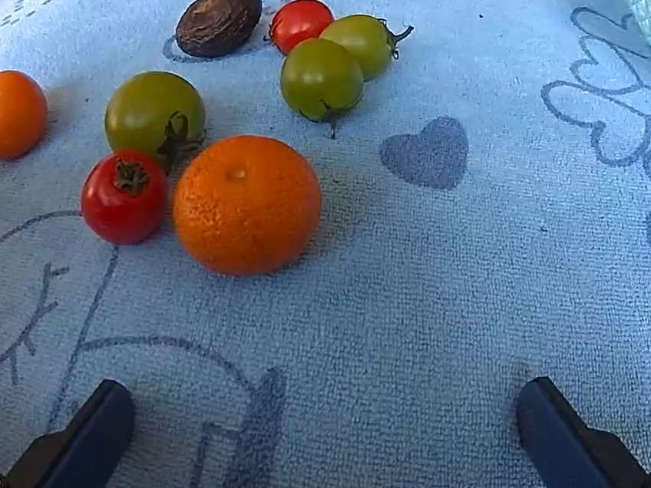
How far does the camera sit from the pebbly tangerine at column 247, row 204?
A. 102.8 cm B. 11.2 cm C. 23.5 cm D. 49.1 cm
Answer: B
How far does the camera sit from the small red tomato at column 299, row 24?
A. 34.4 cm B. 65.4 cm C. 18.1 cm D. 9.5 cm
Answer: C
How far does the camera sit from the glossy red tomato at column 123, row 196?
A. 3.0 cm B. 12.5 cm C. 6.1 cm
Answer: B
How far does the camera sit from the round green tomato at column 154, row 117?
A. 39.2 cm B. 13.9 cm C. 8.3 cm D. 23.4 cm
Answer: B
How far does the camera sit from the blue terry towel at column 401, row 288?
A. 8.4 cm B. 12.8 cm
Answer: B
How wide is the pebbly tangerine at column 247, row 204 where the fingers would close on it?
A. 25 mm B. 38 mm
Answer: B
